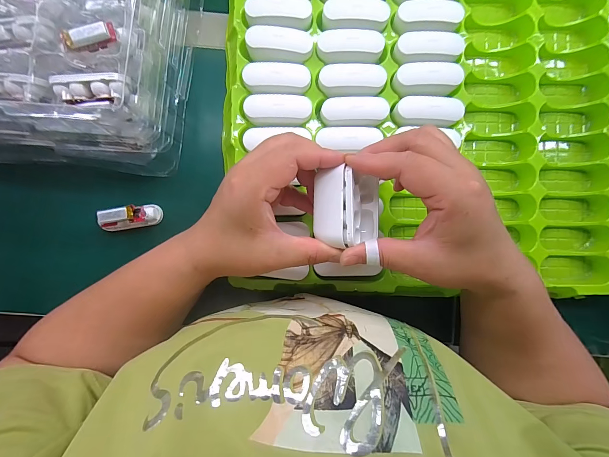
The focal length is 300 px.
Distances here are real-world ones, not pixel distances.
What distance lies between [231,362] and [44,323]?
18.6cm

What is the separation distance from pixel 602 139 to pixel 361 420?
1.191 ft

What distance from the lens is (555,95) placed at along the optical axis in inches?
13.08

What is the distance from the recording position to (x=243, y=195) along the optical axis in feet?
0.673

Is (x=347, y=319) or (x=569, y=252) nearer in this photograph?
(x=347, y=319)

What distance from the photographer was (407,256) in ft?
0.697

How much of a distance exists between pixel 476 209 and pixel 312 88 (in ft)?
0.665

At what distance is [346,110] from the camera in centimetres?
29.4

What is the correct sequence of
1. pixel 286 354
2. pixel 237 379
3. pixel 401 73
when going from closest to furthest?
pixel 237 379
pixel 286 354
pixel 401 73

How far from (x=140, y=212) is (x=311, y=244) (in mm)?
189

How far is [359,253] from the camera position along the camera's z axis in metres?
0.222

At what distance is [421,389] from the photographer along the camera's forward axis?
0.187 metres

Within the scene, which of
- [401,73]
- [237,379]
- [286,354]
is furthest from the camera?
[401,73]

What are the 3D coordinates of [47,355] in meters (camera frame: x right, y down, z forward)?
(-0.211, 0.104, 0.247)

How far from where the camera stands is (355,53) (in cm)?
30.1

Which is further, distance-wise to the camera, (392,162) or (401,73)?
(401,73)

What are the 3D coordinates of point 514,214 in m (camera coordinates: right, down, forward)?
(0.228, -0.015, 0.329)

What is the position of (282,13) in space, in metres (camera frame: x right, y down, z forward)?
(-0.022, -0.209, 0.294)

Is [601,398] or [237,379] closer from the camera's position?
[237,379]

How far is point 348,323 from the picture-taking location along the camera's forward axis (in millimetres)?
232

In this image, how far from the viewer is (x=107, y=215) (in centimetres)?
29.6

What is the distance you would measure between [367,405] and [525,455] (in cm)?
9.1
